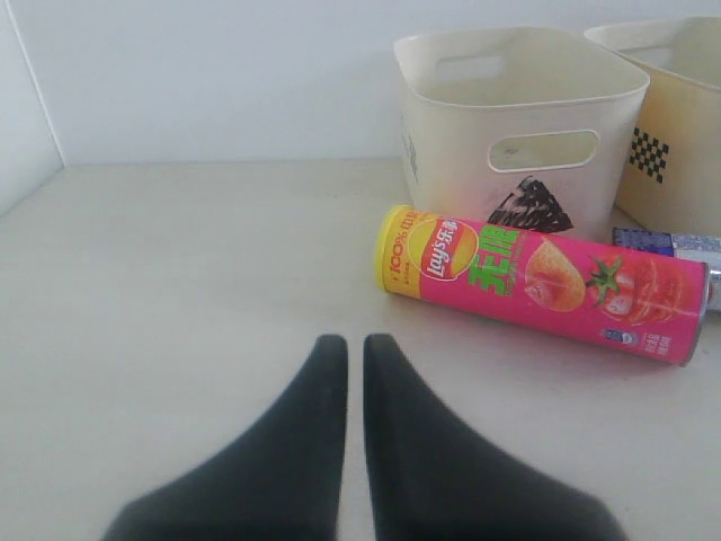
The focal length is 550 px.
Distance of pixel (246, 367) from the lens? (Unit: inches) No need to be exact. 16 inches
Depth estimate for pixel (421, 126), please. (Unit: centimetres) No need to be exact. 45 centimetres
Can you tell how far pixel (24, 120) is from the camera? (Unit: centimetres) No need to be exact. 67 centimetres
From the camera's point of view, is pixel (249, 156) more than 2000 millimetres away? no
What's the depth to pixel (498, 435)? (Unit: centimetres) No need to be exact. 33 centimetres
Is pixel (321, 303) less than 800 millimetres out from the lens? yes
